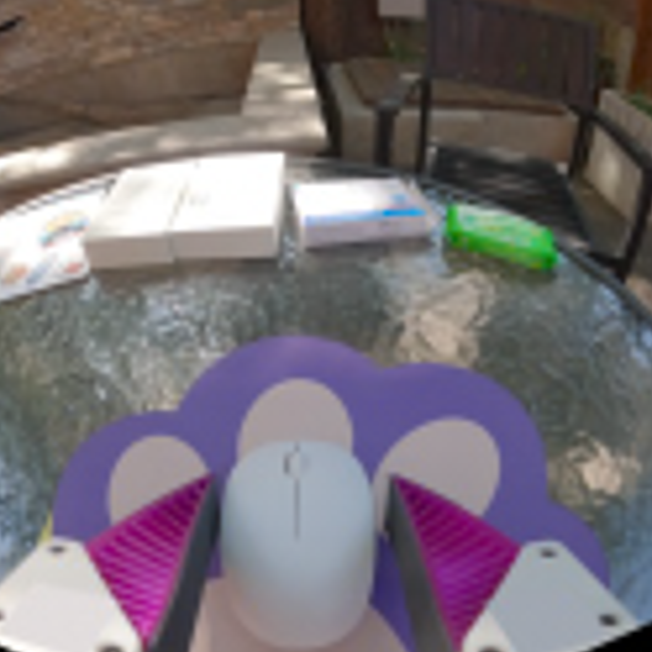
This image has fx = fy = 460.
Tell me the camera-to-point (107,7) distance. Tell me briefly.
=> Looks like 7.0 feet.
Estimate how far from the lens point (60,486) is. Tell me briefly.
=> About 0.7 feet from the camera.
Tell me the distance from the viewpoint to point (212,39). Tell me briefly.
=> That's 8.0 feet.
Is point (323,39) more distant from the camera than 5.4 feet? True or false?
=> true
